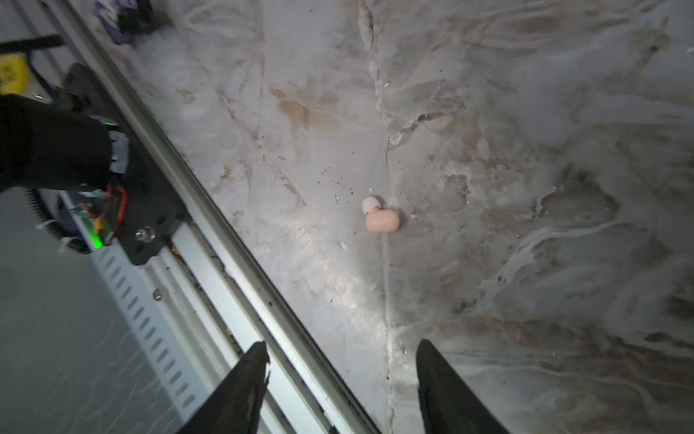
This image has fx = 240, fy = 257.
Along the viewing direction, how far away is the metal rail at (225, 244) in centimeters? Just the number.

20.2

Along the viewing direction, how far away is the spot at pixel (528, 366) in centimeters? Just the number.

14.2

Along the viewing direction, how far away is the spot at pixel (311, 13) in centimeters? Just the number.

18.4

